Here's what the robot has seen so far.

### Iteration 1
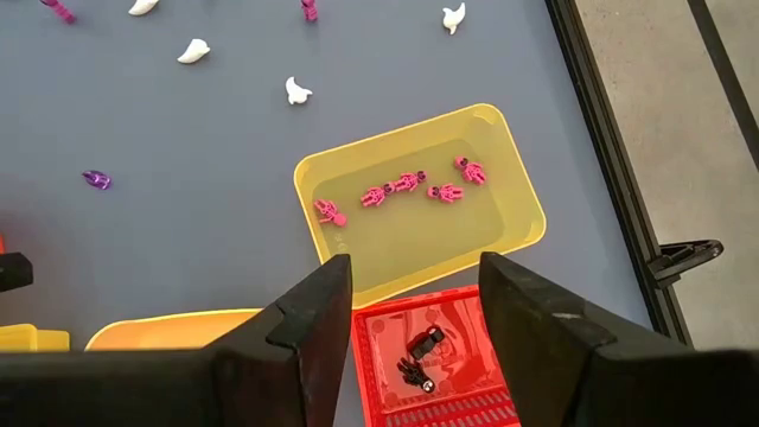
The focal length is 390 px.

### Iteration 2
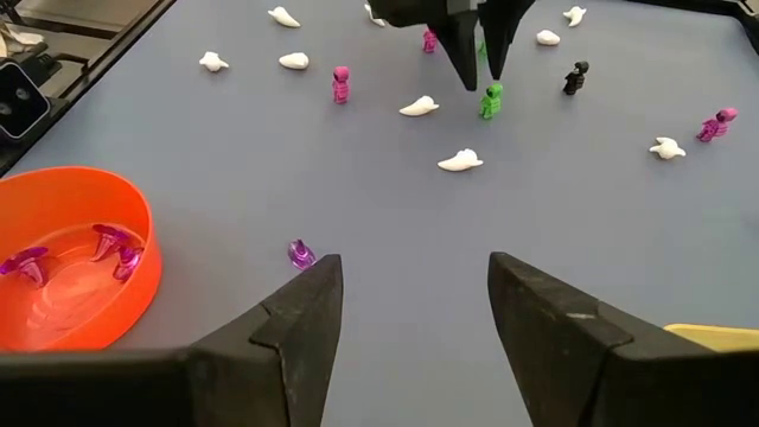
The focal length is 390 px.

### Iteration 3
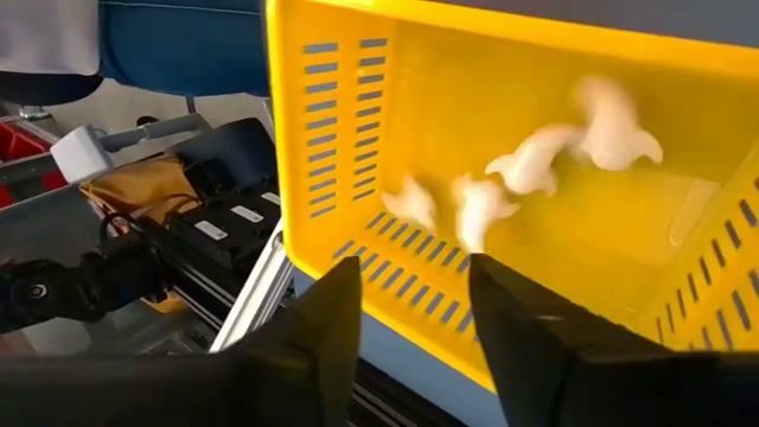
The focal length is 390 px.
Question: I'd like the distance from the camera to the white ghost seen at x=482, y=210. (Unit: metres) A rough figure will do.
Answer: 0.16

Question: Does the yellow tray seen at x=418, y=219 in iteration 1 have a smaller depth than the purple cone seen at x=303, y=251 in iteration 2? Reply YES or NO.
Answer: NO

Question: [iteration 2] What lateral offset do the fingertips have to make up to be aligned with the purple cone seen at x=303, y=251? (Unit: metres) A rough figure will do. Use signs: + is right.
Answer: -0.06

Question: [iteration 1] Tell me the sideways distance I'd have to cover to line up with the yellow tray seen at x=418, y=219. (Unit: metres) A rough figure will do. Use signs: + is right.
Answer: 0.03

